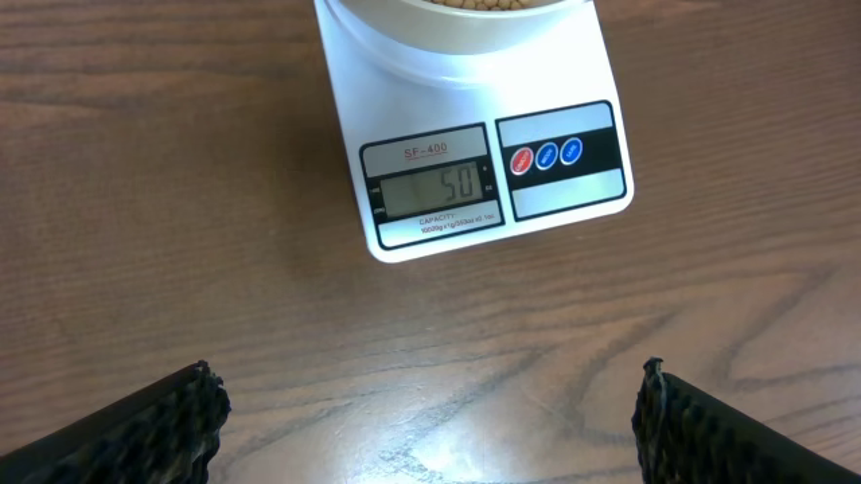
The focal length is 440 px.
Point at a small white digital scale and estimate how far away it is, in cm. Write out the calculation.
Pixel: (402, 109)
Endpoints: (343, 134), (612, 76)
Span in the image = √((612 - 343)² + (134 - 76)²) = 275 px
Actual span ≈ 15.0 cm
Depth = focal length × actual span / span in the image = 440 × 15.0 / 275 = 24.0 cm
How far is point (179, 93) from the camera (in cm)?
23.4
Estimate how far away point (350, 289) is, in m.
0.235
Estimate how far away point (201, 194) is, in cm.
23.0
